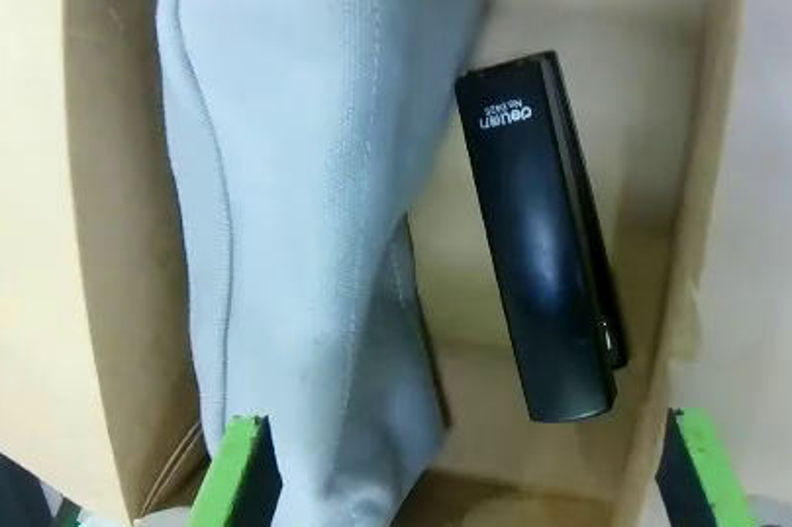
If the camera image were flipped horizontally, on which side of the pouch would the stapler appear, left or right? left
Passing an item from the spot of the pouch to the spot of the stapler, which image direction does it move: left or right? right
